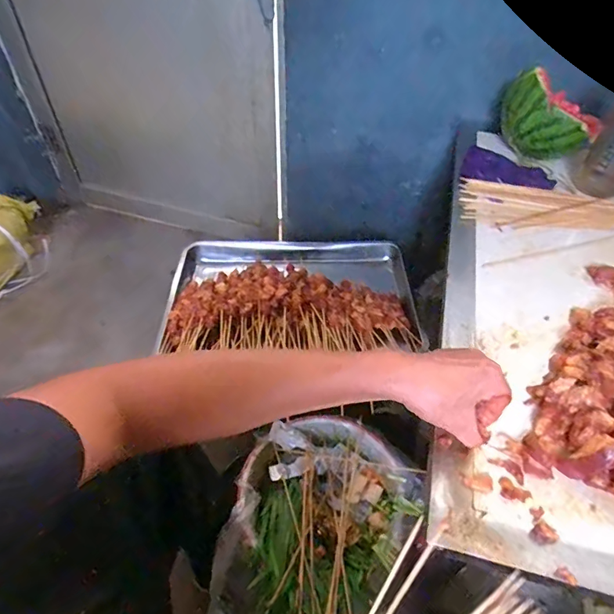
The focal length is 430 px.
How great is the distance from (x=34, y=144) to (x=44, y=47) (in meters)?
0.279

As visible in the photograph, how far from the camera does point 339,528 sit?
559 mm

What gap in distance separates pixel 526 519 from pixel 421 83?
89.2 cm

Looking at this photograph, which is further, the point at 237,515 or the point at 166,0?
the point at 166,0

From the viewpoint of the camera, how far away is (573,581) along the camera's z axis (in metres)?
0.328

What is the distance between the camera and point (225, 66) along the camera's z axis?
122.0cm

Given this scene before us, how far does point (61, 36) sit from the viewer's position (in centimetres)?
112.1

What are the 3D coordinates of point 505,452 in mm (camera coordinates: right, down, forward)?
(190, 139, 401)

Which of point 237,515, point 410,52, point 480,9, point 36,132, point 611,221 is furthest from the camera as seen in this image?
point 36,132

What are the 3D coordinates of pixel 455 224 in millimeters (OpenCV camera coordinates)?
(229, -127, 656)

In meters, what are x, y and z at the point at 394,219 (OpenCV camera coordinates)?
(0.229, -0.226, 1.109)

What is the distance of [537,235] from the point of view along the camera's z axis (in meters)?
0.641

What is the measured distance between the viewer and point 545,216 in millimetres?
668

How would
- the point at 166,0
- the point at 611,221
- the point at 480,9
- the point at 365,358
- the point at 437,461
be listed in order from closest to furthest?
the point at 365,358 → the point at 437,461 → the point at 611,221 → the point at 480,9 → the point at 166,0

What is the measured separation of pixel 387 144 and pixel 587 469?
0.862 meters

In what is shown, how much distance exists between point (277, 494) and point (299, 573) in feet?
0.416

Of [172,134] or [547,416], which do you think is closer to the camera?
[547,416]

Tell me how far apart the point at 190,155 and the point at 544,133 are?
3.493 ft

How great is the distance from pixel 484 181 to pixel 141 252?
3.190 ft

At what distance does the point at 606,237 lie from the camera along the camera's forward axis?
2.086 feet

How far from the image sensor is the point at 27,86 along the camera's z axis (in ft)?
4.040

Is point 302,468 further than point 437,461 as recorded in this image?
Yes

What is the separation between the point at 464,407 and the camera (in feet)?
1.205
